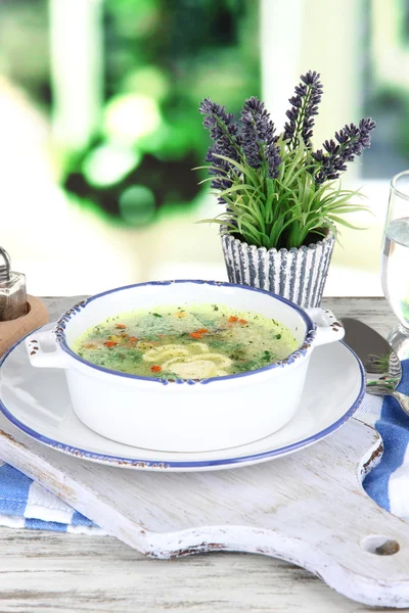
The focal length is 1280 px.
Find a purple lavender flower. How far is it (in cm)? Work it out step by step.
Pixel: (221, 142)
Opposite edges: (215, 102), (226, 188)
Size in pixels = √((226 − 215)² + (188 − 102)²) = 87 px
True size ≈ 7.0 cm
Depth = focal length × true size ÷ size in pixels = 1280 × 7.0 ÷ 87 = 103.0 cm
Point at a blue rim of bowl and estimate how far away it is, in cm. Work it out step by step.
Pixel: (188, 381)
Opposite edges: (55, 330), (315, 334)
Size in pixels = √((315 − 55)² + (334 − 330)²) = 260 px
True size ≈ 18.0 cm
Depth = focal length × true size ÷ size in pixels = 1280 × 18.0 ÷ 260 = 88.6 cm
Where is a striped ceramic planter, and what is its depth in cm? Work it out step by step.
Pixel: (281, 268)
Opposite edges: (225, 260), (326, 275)
Size in pixels = √((326 − 225)² + (275 − 260)²) = 102 px
True size ≈ 8.4 cm
Depth = focal length × true size ÷ size in pixels = 1280 × 8.4 ÷ 102 = 105.4 cm
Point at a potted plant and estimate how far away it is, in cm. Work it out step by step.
Pixel: (281, 191)
Opposite edges: (287, 297), (302, 75)
Size in pixels = √((302 − 287)² + (297 − 75)²) = 223 px
True size ≈ 18.2 cm
Depth = focal length × true size ÷ size in pixels = 1280 × 18.2 ÷ 223 = 104.5 cm
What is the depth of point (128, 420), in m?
0.845
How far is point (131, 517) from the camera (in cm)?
82.3
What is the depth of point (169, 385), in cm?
82.3
